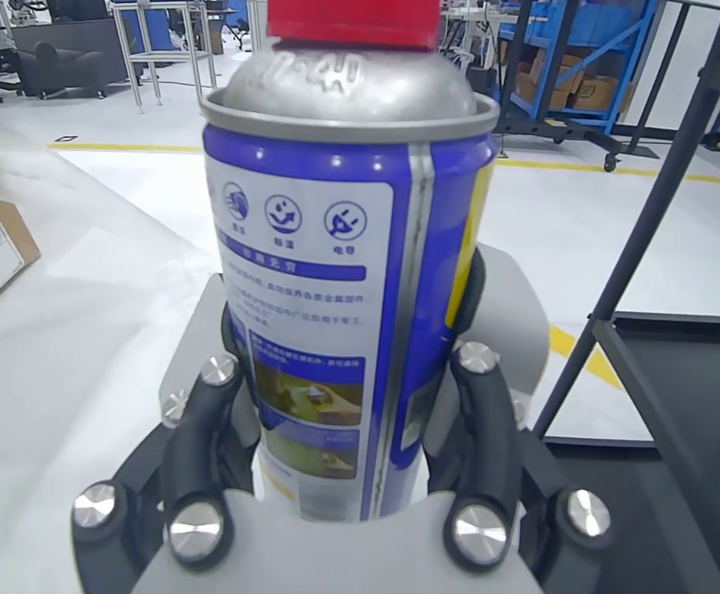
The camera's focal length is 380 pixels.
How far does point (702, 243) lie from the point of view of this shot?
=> roughly 1.59 m
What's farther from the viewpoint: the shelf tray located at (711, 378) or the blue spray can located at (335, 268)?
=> the shelf tray
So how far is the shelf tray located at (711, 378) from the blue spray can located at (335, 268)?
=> roughly 0.64 m
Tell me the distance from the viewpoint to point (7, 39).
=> roughly 2.89 m
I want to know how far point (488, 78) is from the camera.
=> roughly 2.19 m
